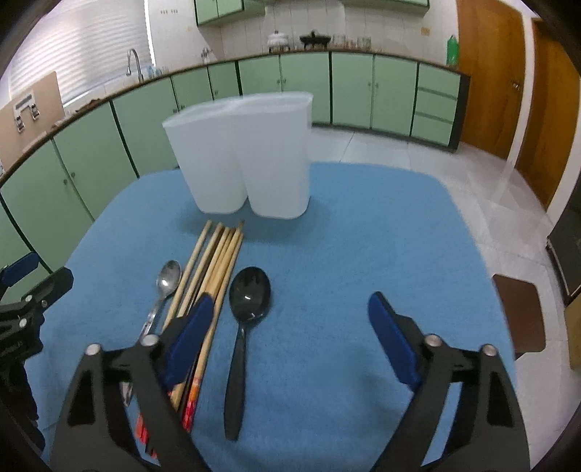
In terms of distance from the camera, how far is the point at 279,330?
0.154m

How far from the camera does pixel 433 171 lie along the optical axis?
49.99 inches

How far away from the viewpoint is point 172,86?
1.135m

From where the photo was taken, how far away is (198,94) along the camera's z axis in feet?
4.606

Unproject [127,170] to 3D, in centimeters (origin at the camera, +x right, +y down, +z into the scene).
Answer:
(-105.0, -42.8, 109.3)

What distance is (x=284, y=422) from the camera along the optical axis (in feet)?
0.345

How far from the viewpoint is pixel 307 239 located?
21.6 cm

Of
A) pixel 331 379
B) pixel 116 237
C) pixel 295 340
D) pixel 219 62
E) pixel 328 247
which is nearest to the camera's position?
pixel 331 379

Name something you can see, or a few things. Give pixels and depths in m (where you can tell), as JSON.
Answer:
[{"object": "metal spoon", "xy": [165, 287], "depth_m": 0.180}, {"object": "brown stool", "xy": [519, 316]}, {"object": "white two-compartment utensil holder", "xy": [247, 156], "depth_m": 0.197}, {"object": "blue mat", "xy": [345, 254], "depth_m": 0.199}, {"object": "black spoon", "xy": [247, 316], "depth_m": 0.150}]

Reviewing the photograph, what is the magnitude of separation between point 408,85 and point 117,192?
2.248 m

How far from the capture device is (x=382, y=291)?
0.169 metres

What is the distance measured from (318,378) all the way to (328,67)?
2.041 metres

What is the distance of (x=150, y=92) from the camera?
39.60 inches

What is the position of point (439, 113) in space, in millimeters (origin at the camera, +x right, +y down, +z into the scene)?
(1219, -1023, 1326)

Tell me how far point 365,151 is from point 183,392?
5.529 ft

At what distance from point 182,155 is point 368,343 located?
243 mm

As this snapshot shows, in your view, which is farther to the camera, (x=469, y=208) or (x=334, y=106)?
(x=334, y=106)

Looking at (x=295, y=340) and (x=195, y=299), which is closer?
(x=295, y=340)
